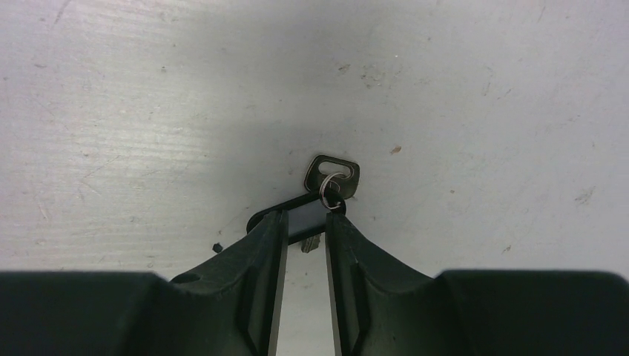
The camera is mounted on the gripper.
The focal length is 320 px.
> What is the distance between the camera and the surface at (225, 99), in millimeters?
127mm.
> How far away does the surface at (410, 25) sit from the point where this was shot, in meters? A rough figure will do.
0.13m.
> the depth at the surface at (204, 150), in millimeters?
133mm.
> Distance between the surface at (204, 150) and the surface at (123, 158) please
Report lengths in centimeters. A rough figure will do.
3cm.
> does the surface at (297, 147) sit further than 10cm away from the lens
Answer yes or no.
Yes.
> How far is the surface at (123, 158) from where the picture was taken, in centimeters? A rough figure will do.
13cm.
